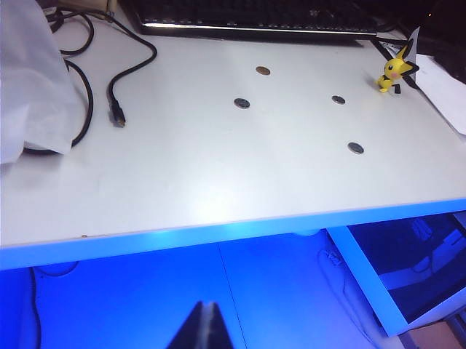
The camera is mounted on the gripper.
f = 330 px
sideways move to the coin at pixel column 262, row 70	right: 3.7 cm
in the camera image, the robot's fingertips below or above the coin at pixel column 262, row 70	below
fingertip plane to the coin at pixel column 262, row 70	40.6 cm
